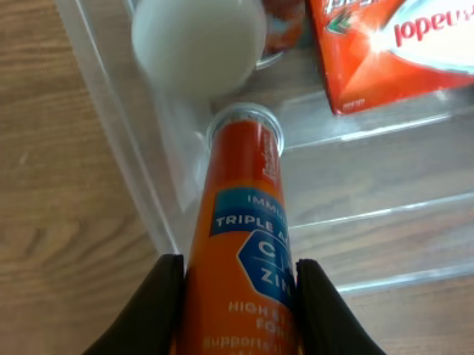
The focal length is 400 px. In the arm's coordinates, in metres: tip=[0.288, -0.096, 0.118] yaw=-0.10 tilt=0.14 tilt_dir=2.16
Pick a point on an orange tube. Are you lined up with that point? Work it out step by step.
Orange tube: pixel (238, 302)
Going straight down, the gripper lands at: (255, 117)
Gap right in the picture ≈ 0.002 m
Gap up in the picture ≈ 0.010 m (measured parallel to the ground, though from here the point appears below the landing spot)
Picture right, in the arm's axes = (cos(yaw), sin(yaw)) = (cos(-0.10), sin(-0.10)) = (0.995, -0.100)
Picture up, in the arm's axes = (-sin(yaw), cos(yaw)) = (0.100, 0.995)
Move = gap right · picture right + gap up · picture up = 0.002 · (0.995, -0.100) + 0.010 · (0.100, 0.995) = (0.003, 0.010) m
Goal = tip + move = (0.288, -0.096) + (0.003, 0.010) = (0.291, -0.086) m
Length of the move = √(0.003² + 0.010²) = 0.010 m
Lined up (within 0.02 m)? 0.010 < 0.02, so yes
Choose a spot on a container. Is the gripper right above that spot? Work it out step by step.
Container: pixel (435, 196)
Going straight down, the gripper lands at: (255, 117)
Gap right in the picture ≈ 0.105 m
Gap up in the picture ≈ -0.044 m
Picture right, in the arm's axes = (cos(yaw), sin(yaw)) = (cos(-0.10), sin(-0.10)) = (0.995, -0.100)
Picture up, in the arm's axes = (-sin(yaw), cos(yaw)) = (0.100, 0.995)
Move = gap right · picture right + gap up · picture up = 0.105 · (0.995, -0.100) + (-0.044) · (0.100, 0.995) = (0.100, -0.054) m
Goal = tip + move = (0.288, -0.096) + (0.100, -0.054) = (0.388, -0.150) m
Length of the move = √(0.100² + (-0.054)²) = 0.114 m
Lined up (within 0.02 m)? 0.114 ≥ 0.02, so no
